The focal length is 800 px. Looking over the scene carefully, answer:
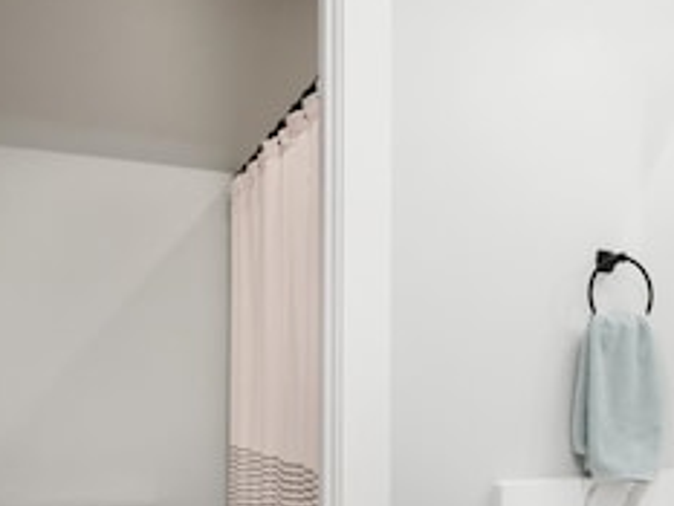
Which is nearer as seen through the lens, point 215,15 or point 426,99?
point 426,99

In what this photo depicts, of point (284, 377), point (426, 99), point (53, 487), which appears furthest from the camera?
point (53, 487)

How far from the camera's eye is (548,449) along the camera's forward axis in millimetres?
1594

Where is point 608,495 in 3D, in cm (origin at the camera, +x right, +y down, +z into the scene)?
(58, 52, 160)

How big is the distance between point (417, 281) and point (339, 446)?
1.15 feet

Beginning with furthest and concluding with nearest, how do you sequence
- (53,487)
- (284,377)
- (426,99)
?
(53,487) → (284,377) → (426,99)

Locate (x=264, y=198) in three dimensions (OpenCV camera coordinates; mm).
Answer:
(-186, -143, 2517)

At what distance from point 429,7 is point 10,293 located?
186cm

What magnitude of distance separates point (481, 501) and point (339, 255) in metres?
0.56

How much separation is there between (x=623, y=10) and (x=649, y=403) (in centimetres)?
88

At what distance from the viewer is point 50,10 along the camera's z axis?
2817 mm

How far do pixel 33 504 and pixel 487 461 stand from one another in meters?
1.85

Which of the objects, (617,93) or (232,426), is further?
(232,426)

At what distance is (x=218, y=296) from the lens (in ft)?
10.2

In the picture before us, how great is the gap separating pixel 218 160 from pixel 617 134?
5.62 feet

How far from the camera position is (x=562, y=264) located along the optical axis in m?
1.66

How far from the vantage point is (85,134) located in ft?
9.95

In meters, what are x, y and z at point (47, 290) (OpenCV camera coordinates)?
(-0.92, 0.15, 2.96)

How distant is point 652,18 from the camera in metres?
1.83

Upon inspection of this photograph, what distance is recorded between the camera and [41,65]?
2892 millimetres

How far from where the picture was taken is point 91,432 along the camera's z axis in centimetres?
291

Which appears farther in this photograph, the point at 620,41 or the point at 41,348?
the point at 41,348

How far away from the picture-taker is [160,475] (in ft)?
9.67
